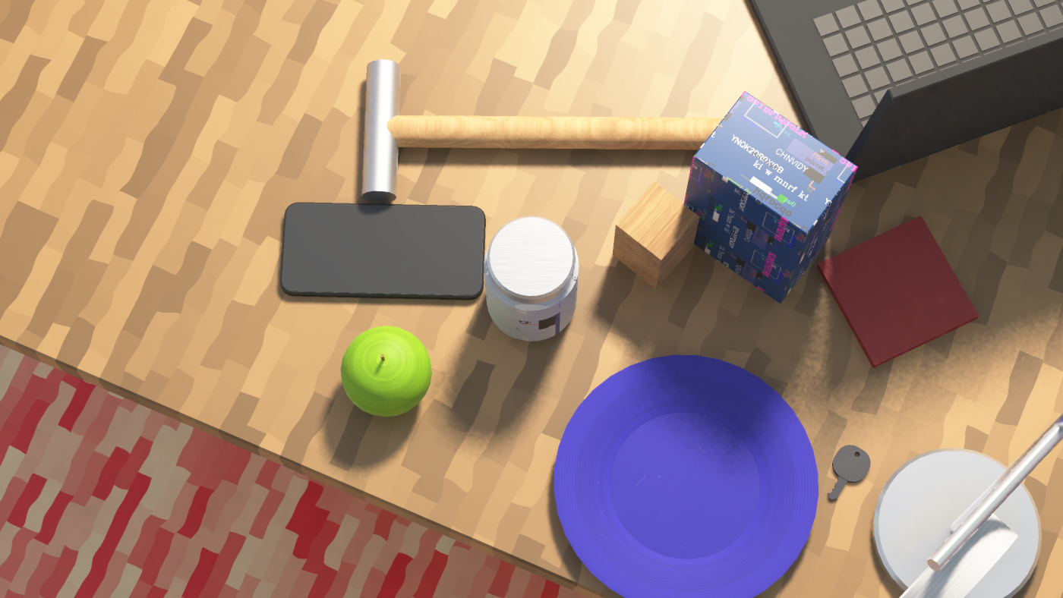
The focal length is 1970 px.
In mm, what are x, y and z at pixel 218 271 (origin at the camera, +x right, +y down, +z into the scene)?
(-241, -21, 1517)

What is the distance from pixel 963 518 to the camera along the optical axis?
1397 mm

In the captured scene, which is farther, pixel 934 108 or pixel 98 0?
pixel 98 0

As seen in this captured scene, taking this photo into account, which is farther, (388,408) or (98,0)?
(98,0)

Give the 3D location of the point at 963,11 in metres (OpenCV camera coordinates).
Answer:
(0.345, -0.229, 1.571)

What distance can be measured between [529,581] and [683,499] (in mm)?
908

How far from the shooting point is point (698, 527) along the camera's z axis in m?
1.450

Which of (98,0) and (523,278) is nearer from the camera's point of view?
(523,278)

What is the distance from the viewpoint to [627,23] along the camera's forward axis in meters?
1.581

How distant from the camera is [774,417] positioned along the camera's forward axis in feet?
4.813

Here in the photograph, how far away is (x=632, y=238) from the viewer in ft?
4.770

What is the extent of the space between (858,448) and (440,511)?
31.5cm

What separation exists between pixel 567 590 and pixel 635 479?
89.9cm

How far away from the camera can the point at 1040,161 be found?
1544 millimetres

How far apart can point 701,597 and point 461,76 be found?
455 mm

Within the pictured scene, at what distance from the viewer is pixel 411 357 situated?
4.712 ft

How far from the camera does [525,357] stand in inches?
58.87
